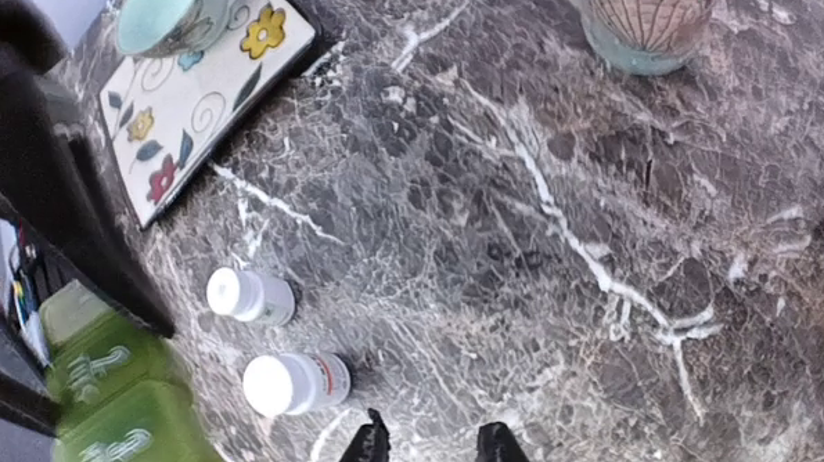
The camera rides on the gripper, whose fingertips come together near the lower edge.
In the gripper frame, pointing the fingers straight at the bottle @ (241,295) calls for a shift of 10.1 cm to the left and 5.9 cm down.
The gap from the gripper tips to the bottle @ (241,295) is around 17.5 cm.
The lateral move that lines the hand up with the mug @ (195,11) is 17.4 cm to the left.
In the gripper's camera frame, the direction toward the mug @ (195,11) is up.
